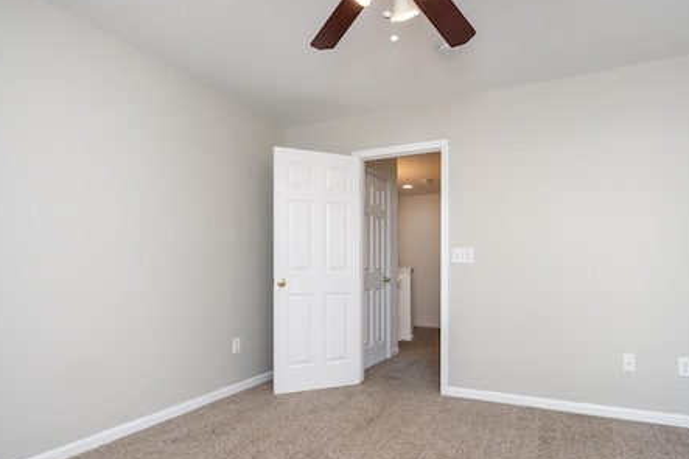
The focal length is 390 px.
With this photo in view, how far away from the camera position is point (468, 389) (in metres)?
2.94

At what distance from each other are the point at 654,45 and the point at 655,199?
0.95 meters

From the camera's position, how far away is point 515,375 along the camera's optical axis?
2782 mm

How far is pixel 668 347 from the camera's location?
2325 millimetres

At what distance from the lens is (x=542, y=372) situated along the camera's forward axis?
8.81 ft

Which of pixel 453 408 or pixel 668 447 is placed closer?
pixel 668 447

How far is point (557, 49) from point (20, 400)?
358cm

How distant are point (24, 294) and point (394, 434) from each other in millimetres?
2128

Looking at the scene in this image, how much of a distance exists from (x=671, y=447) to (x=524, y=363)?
955mm

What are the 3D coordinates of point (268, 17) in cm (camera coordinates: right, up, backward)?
(-40, 116, -233)

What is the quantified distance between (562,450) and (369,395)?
144 cm

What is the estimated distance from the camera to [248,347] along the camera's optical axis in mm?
3419

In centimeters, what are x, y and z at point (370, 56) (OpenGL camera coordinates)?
(19, 111, -266)

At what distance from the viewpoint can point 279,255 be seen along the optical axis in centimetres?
331

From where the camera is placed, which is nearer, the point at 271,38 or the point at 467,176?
the point at 271,38

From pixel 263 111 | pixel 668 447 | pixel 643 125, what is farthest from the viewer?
pixel 263 111

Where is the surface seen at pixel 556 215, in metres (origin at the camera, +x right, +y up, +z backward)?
(1.56, 0.10, -2.76)

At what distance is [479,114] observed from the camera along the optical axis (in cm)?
311

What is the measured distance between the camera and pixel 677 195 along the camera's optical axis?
94.2 inches

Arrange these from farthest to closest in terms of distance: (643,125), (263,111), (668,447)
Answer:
(263,111)
(643,125)
(668,447)

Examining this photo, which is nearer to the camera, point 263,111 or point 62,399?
point 62,399

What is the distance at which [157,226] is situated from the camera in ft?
9.08

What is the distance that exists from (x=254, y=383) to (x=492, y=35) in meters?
3.21
